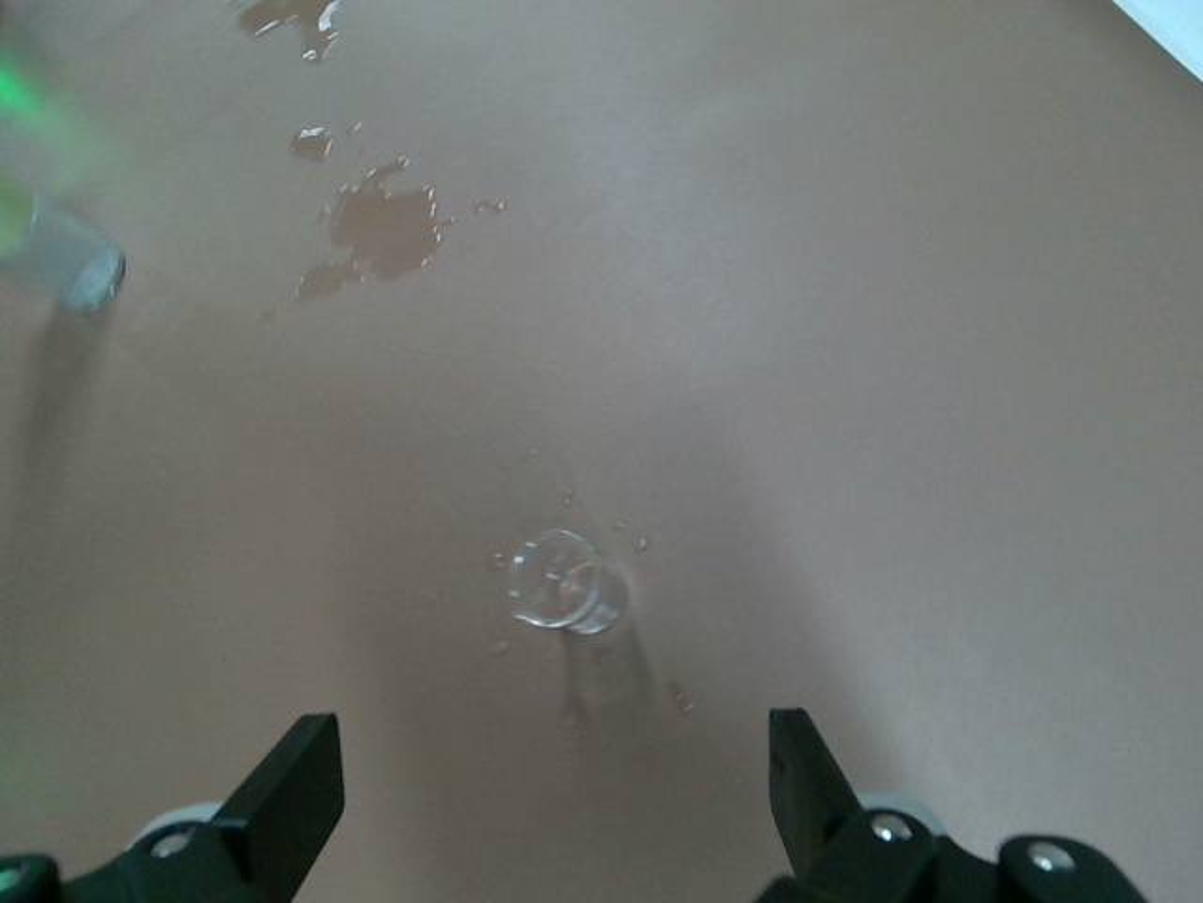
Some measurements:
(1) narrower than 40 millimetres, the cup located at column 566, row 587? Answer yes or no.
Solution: no
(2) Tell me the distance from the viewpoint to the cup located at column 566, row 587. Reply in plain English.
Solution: The cup located at column 566, row 587 sits 44.6 centimetres from the camera.
